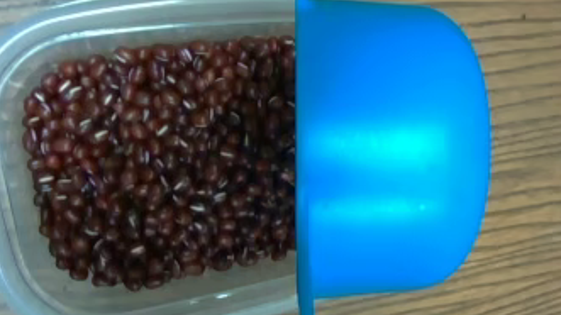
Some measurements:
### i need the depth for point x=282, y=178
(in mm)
222

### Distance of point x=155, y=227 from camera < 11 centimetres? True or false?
False

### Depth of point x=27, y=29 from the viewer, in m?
0.18

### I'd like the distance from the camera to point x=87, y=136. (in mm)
209

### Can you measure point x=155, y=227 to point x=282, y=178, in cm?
5

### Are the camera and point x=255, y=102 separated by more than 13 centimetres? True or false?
True

